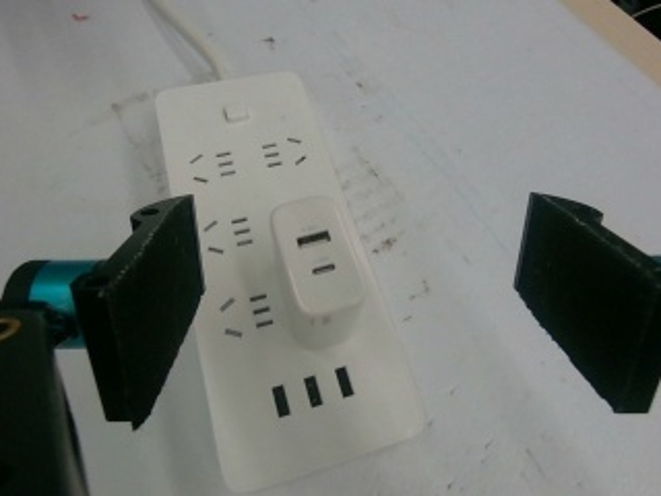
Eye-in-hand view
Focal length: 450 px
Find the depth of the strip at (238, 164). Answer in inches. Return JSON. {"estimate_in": 9}
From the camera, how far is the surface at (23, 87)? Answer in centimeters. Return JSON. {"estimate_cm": 29}
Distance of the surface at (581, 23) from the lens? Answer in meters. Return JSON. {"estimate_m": 0.37}
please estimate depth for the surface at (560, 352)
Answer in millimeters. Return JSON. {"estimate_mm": 239}
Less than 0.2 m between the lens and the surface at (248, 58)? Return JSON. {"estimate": false}
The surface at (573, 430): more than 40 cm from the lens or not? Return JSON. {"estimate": false}
